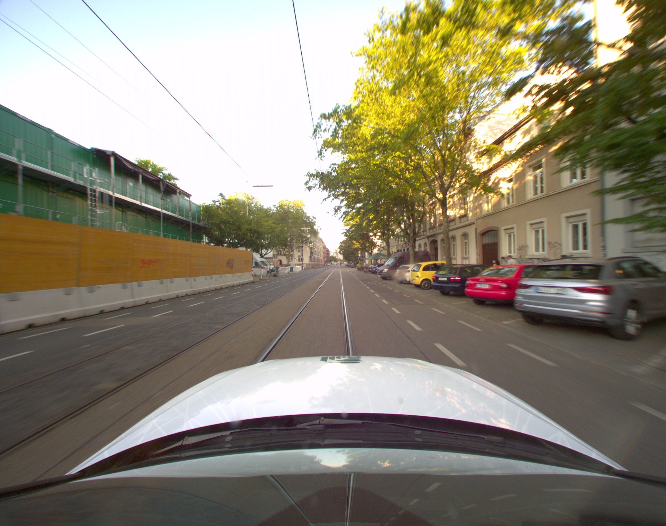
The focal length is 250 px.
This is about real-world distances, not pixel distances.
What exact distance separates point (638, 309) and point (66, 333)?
12.9 metres

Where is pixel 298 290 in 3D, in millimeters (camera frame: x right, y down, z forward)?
(-2237, 1671, 14320)

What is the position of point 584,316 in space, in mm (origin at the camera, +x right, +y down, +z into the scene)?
(4702, 1035, 4751)

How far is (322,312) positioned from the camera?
775 cm

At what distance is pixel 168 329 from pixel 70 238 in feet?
16.7

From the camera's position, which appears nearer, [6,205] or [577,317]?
[577,317]

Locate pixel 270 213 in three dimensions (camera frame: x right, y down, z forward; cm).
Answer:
(-1883, -1331, 7009)

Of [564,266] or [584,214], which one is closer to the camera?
[564,266]

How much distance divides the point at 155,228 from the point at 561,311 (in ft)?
87.2

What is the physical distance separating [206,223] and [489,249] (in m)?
28.5

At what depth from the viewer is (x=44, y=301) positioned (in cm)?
723

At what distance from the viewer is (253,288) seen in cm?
1766

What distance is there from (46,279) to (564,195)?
20.1m

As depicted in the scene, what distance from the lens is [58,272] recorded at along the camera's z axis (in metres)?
7.64

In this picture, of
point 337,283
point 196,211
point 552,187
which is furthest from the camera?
point 196,211

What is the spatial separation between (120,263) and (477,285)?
13226 millimetres

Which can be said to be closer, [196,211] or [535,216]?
[535,216]

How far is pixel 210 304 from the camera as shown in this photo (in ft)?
33.8

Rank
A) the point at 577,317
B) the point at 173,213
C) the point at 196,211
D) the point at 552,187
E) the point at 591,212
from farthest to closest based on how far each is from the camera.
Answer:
1. the point at 196,211
2. the point at 173,213
3. the point at 552,187
4. the point at 591,212
5. the point at 577,317

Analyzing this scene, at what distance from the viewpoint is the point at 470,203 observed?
20.1 metres

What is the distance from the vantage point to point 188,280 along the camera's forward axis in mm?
14058

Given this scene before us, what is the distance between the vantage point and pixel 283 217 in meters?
73.4

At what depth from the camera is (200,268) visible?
50.5 feet
